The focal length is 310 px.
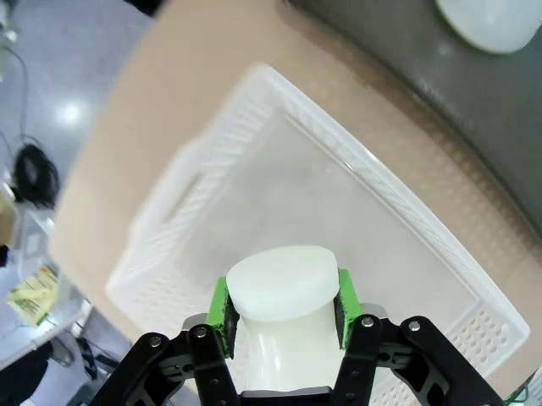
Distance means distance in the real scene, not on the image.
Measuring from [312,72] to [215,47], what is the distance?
8.6cm

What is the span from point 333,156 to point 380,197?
52 millimetres

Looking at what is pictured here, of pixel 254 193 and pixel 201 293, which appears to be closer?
pixel 254 193

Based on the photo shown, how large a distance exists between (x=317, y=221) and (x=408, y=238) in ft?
0.265

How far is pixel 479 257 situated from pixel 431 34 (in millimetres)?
201

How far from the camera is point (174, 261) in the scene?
0.938ft

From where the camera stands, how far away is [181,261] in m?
0.285

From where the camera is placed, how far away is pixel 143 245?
0.215 metres

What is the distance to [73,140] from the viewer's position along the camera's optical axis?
1.279 meters

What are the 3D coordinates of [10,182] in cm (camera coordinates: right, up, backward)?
(-147.5, 14.1, -128.7)

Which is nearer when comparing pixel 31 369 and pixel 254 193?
pixel 254 193

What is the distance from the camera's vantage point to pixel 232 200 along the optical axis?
26.2 cm

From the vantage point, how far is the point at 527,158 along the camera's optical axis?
203 mm

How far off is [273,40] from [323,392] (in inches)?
9.59

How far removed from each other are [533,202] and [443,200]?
0.101 m

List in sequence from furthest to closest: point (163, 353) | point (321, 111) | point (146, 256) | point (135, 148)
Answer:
point (135, 148), point (146, 256), point (321, 111), point (163, 353)

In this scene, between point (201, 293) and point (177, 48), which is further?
point (201, 293)

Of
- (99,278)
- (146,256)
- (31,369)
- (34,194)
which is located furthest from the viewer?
(34,194)

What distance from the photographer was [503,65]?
19.1 cm

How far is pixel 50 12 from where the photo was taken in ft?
3.882

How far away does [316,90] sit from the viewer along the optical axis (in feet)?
0.757

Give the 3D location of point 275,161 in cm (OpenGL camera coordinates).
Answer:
(0.4, 3.7, -24.8)

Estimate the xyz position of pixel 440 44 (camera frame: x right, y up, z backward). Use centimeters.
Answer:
(14.1, 13.4, -20.0)
